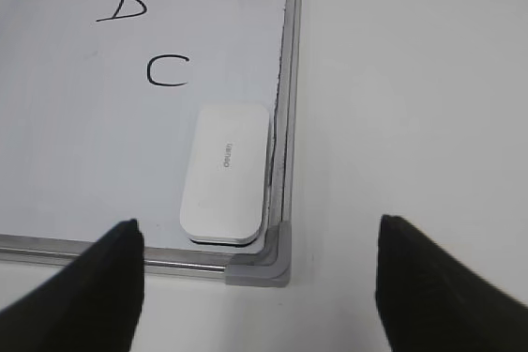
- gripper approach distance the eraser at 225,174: 0.226 m
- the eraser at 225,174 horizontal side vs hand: Left
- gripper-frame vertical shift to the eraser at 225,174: 0.092 m down
